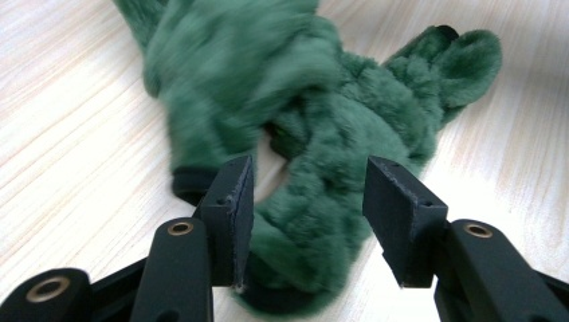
* **the spot at (389, 40)/the spot at (377, 283) closer to camera:** the spot at (377, 283)
* **closer: the spot at (129, 235) or the spot at (422, 52):** the spot at (129, 235)
* **spatial distance the spot at (431, 116) to the spot at (389, 40):** 91 millimetres
* **the spot at (430, 70) ↔ the spot at (420, 277) distance:** 157 millimetres
* **depth order the spot at (420, 277) vs the spot at (430, 70) - farther:** the spot at (430, 70)
* **3D distance between the spot at (422, 52) and the spot at (129, 235):** 216 millimetres
